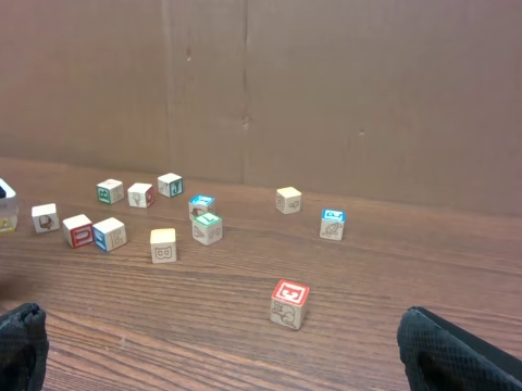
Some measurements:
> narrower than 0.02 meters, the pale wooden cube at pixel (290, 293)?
no
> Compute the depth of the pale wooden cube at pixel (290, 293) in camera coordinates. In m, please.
0.335
